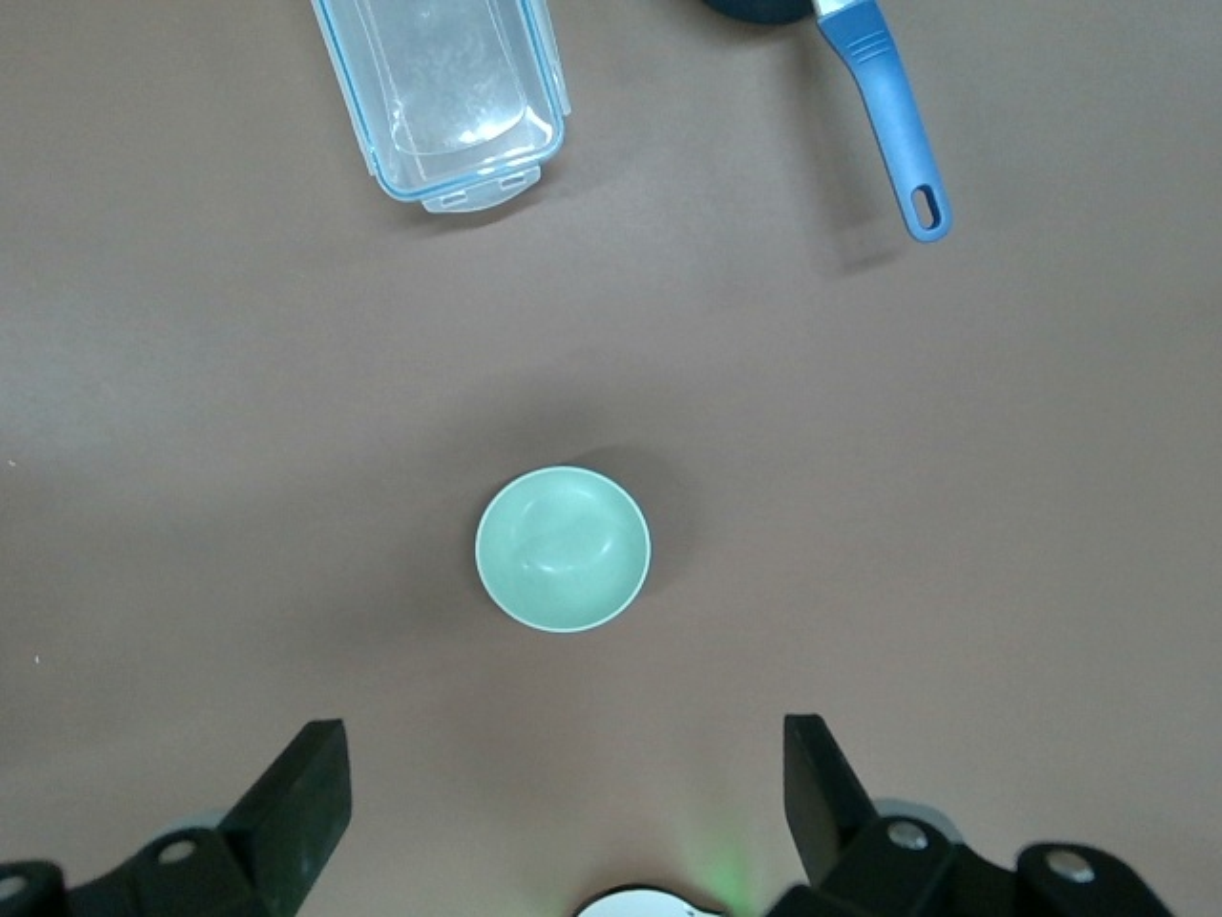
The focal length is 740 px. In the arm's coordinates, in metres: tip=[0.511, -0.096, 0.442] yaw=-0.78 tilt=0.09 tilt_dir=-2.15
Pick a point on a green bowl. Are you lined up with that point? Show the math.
Green bowl: pixel (562, 539)
Where the gripper would land: (586, 422)
Offset right in the picture ≈ -0.022 m
Offset up in the picture ≈ -0.096 m
Picture right, in the arm's axes = (cos(yaw), sin(yaw)) = (cos(-0.78), sin(-0.78)) = (0.711, -0.703)
Picture up, in the arm's axes = (-sin(yaw), cos(yaw)) = (0.703, 0.711)
Move = offset right * picture right + offset up * picture up = -0.022 * (0.711, -0.703) + (-0.096) * (0.703, 0.711) = (-0.083, -0.053) m
Target = tip + move = (0.511, -0.096) + (-0.083, -0.053) = (0.428, -0.149) m
Distance to move = sqrt((-0.083)^2 + (-0.053)^2) = 0.098 m
Lined up (within 0.02 m)? 0.098 >= 0.02, so no
